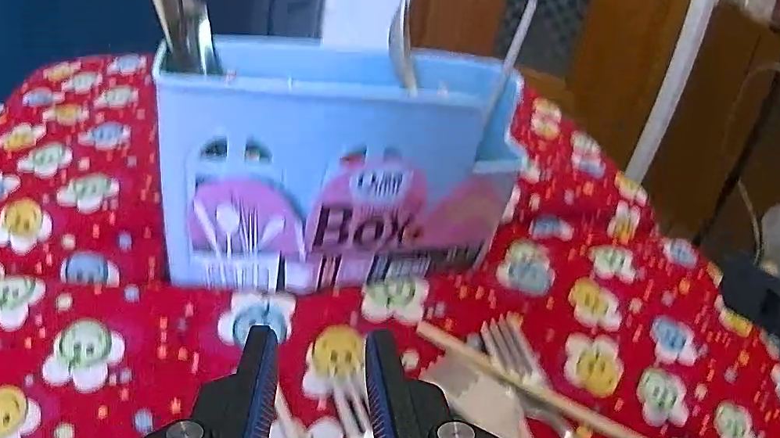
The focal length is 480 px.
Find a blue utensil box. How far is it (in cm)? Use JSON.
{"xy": [303, 170], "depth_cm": 21.0}
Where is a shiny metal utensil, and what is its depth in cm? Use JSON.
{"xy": [399, 32], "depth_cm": 22.8}
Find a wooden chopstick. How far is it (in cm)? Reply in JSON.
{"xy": [473, 357], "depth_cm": 21.9}
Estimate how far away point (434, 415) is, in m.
0.084
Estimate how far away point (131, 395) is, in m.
0.188
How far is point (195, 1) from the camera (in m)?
0.212
